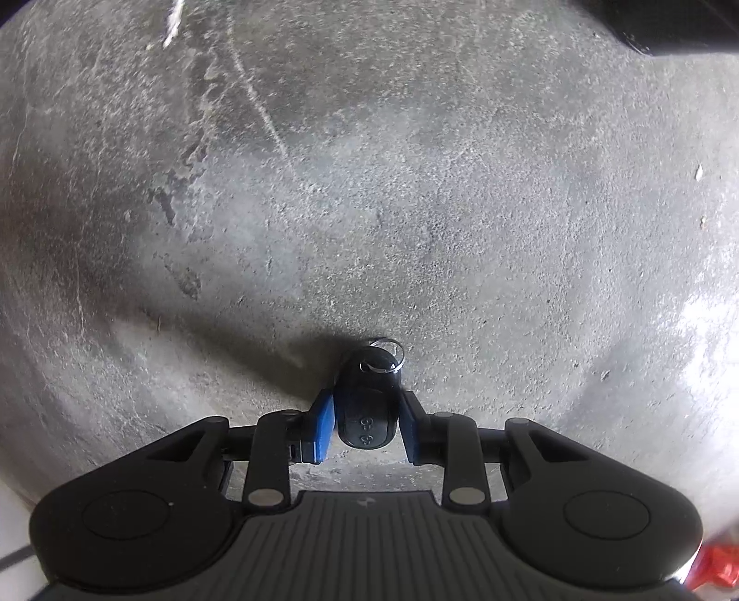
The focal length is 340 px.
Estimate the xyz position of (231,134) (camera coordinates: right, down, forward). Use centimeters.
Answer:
(-4.8, -6.4, 10.3)

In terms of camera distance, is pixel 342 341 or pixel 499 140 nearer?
pixel 499 140

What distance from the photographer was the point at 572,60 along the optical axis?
0.270 ft

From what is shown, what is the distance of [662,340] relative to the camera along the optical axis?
5.30 inches

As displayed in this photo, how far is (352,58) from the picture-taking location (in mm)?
90

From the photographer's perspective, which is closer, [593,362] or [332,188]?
[332,188]

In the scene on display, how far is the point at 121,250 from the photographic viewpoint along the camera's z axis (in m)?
0.12

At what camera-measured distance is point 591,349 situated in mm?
138

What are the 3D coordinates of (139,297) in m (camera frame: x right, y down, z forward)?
(-0.105, -0.008, 0.135)

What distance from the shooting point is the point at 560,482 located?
2.14 inches

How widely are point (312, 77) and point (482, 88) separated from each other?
0.186ft

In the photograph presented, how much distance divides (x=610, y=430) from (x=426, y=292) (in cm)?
15.3

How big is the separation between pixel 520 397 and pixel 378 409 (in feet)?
0.25

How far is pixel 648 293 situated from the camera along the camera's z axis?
4.85 inches

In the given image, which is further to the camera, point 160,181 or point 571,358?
point 571,358

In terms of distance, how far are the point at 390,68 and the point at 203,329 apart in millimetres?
128

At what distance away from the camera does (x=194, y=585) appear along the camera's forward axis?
3.3 centimetres

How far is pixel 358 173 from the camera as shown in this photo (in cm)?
11.0

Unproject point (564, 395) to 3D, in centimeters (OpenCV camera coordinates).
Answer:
(10.0, 4.0, 15.1)

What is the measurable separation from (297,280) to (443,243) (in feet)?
0.18

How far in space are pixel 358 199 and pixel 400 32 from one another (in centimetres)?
6.3
